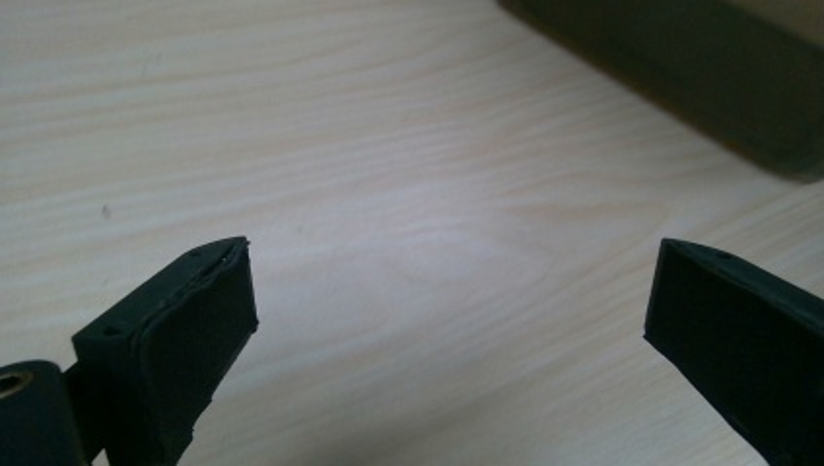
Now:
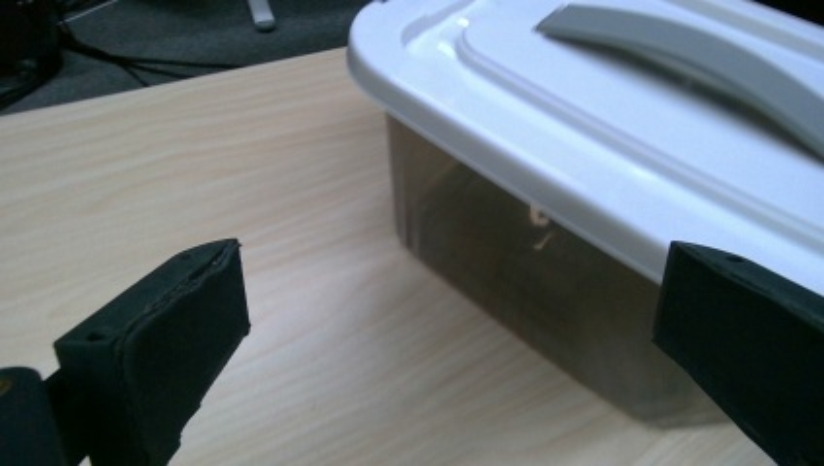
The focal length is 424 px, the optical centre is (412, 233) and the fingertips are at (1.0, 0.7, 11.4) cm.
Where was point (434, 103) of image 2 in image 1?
out of view
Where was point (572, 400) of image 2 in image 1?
[689, 148]
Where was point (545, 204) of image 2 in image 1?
out of view
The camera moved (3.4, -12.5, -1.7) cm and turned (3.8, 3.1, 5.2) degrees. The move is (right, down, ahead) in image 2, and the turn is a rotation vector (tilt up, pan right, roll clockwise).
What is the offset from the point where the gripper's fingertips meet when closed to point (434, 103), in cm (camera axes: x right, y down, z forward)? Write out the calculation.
Match in image 1: out of view, so can't triangulate
Depth ~ 15.0 cm
Right of the camera = (x - centre x) * depth / focal length = (434 - 412) * 15.0 / 424 = 0.8 cm
Down from the camera = (y - centre y) * depth / focal length = (103 - 233) * 15.0 / 424 = -4.6 cm
Offset = (right, down, depth) - fingertips = (0.8, -4.6, 15.0) - (1.0, 0.7, 11.4) = (-0.2, -5.3, 3.6) cm
Between the fingers? no
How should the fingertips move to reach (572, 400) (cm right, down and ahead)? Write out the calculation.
Match in image 1: (689, 148)
Lens distortion: small
Corrected for the turn = (689, 148) rotated by (-3.8, -3.1, -5.2) degrees = (647, 157)
Disparity in y = 157 - 400 = -243 px
Pixels from centre = 157 - 233 = -76 px
Depth = (focal length * move down - pixels from centre * move ahead) / disparity = (424 * (-12.5) - (-76) * (-1.7)) / (-243) = (-5300 - 129.2) / (-243) = -5429.2 / (-243) = 22.3 cm
Right of the camera = (x - centre x) * depth / focal length = (572 - 412) * 22.3 / 424 = 8.4 cm
Down from the camera = (y - centre y) * depth / focal length = (400 - 233) * 22.3 / 424 = 8.8 cm
Offset = (right, down, depth) - fingertips = (8.4, 8.8, 22.3) - (1.0, 0.7, 11.4) = (7.4, 8.1, 10.9) cm
Between the fingers? no
